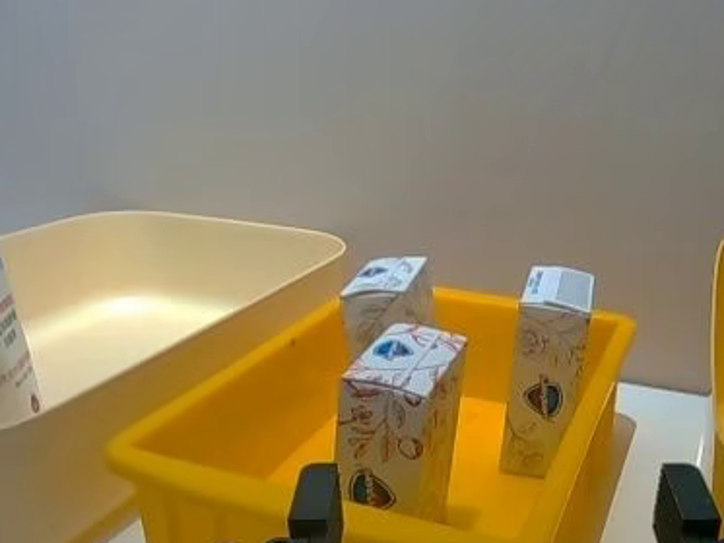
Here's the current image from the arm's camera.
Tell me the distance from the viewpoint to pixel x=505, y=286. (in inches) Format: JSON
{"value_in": 21.1}
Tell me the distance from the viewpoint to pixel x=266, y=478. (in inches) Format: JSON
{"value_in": 16.0}
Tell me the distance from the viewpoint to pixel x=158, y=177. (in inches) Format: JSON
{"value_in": 25.8}
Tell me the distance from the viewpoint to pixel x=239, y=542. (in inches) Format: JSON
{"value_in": 11.2}
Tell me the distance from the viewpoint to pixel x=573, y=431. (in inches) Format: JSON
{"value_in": 12.2}
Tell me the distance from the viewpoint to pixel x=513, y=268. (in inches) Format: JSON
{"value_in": 20.9}
